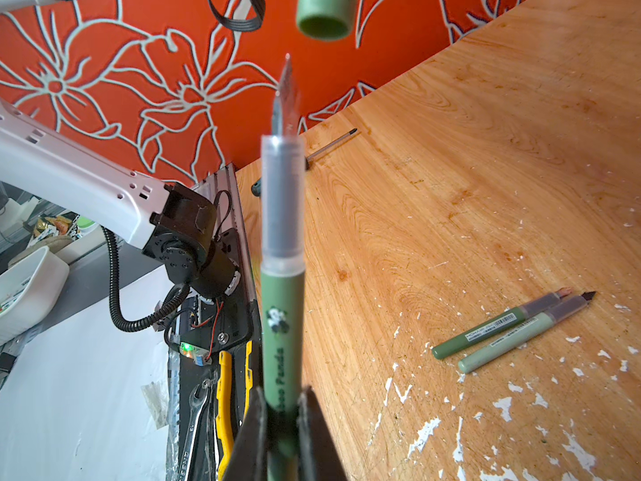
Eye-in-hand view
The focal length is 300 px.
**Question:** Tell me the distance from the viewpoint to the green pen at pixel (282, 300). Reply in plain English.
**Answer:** Estimated at 7.3 cm.

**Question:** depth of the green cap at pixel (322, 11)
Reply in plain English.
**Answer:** Roughly 6.7 cm from the viewpoint.

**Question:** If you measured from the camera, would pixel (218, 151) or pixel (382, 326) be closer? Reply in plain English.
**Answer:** Pixel (382, 326) is closest.

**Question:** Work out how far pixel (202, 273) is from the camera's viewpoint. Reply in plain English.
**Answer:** Roughly 36.8 cm.

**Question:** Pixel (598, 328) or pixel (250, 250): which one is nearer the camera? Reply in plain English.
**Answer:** Pixel (598, 328), it seems.

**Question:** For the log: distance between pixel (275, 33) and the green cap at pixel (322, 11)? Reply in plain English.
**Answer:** It's about 57.3 cm.

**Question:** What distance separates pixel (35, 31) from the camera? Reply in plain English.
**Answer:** The depth is 42.4 cm.

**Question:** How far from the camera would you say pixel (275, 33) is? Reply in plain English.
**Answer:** It's 54.3 cm away.

